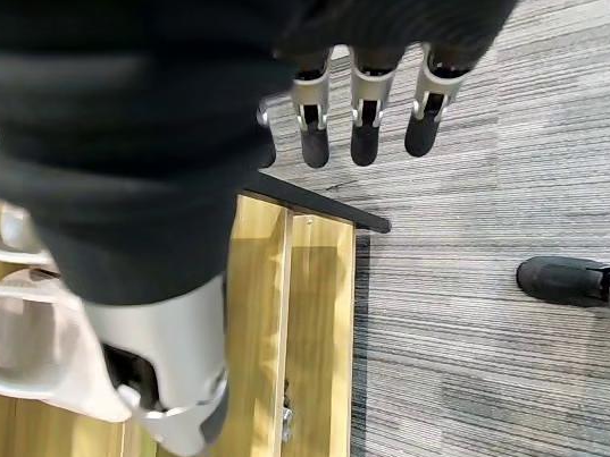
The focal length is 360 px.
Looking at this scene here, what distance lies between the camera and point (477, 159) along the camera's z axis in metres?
0.615

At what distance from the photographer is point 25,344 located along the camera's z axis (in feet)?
0.970

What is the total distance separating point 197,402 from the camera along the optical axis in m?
0.069

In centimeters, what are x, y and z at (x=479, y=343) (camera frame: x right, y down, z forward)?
(27.9, 18.3, 58.0)

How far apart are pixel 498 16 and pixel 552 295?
22.07 inches

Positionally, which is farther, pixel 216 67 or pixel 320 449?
pixel 320 449

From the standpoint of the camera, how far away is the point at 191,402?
0.223 ft

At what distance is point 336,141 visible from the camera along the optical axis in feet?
2.517

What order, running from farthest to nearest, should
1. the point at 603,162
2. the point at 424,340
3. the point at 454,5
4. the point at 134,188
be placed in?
the point at 424,340 → the point at 603,162 → the point at 454,5 → the point at 134,188

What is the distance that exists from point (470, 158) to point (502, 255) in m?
0.171

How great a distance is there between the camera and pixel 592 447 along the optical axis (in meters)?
0.491

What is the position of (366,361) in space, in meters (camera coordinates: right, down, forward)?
(0.115, 0.250, 0.674)

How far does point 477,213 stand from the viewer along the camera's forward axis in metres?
0.605

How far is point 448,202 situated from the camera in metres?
0.632

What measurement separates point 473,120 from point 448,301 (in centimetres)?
31.1

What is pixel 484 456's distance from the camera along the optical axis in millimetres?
556

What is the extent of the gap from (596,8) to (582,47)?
60mm

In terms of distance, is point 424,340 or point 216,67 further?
point 424,340

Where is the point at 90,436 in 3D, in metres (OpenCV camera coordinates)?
(-0.170, 0.165, 0.279)

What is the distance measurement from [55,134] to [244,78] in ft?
0.083

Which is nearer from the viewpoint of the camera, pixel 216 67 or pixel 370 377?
pixel 216 67

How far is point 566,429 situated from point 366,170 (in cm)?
51.4

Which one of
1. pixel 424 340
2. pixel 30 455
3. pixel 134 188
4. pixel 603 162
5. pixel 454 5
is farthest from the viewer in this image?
pixel 424 340
